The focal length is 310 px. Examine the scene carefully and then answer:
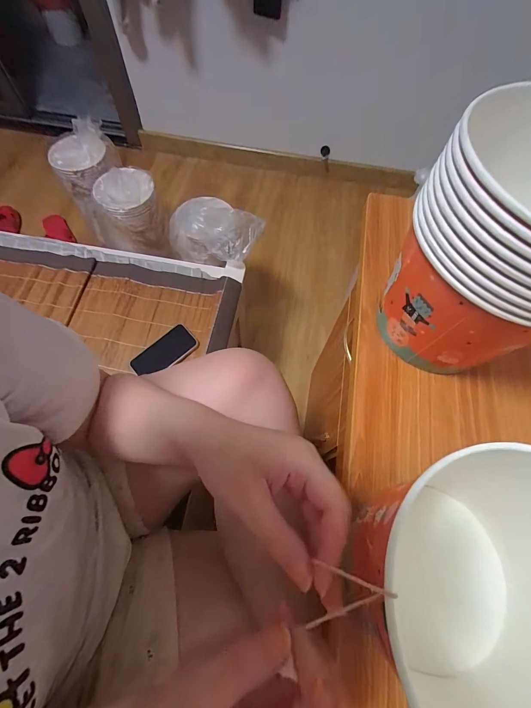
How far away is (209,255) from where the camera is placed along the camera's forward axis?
0.84 meters

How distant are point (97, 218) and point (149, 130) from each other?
928 mm

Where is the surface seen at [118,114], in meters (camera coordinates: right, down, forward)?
(-0.814, -1.329, 1.736)

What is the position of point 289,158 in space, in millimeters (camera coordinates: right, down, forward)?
(112, -904, 1446)

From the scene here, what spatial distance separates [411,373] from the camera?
0.34 metres

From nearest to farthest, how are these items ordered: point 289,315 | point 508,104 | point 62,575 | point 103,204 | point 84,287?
point 508,104, point 62,575, point 84,287, point 103,204, point 289,315

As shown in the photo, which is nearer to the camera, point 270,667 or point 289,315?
point 270,667

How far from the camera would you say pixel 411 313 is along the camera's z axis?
0.935ft

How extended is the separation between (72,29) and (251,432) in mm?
2621

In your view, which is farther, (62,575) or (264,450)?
(62,575)

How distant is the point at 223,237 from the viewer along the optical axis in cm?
76.9

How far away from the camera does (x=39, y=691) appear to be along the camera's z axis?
23.9 centimetres

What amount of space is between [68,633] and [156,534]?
19.5 cm

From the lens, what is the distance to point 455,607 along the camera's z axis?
241mm

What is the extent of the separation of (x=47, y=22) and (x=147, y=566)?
2886mm

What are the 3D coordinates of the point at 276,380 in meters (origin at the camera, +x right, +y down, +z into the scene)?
(0.015, 0.036, 0.422)

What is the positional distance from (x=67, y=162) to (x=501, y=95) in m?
1.21

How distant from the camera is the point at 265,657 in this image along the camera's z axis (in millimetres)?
169

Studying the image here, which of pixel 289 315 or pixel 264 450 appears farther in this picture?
pixel 289 315

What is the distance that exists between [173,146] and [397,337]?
181.2 cm

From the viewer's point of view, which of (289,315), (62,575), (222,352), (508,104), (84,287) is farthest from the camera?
(289,315)

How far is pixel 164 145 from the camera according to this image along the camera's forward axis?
167.0 cm

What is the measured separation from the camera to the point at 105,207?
859 mm
